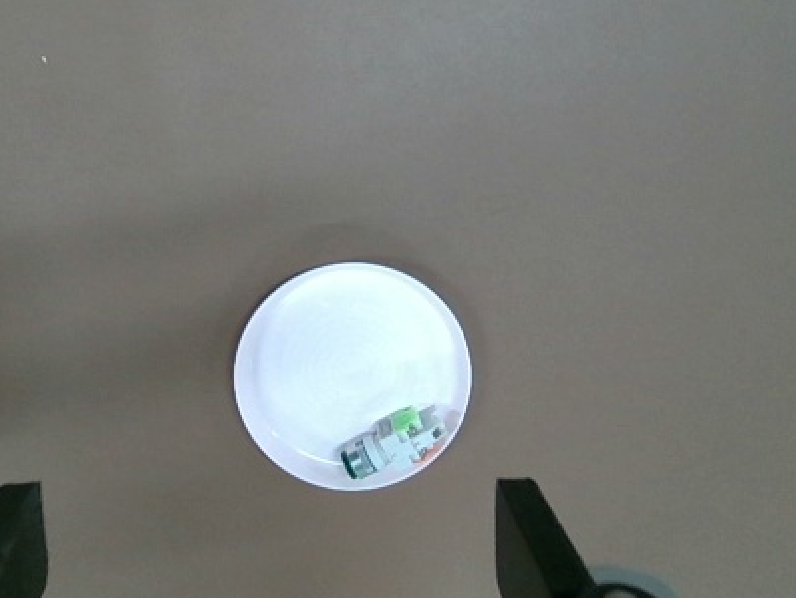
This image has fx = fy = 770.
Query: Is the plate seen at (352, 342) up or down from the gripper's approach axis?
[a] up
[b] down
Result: b
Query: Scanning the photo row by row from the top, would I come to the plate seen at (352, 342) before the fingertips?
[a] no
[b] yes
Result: b
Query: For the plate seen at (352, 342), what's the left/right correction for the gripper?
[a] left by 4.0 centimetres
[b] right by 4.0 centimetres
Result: b
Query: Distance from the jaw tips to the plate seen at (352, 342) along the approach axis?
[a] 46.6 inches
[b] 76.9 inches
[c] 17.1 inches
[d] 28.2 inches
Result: c
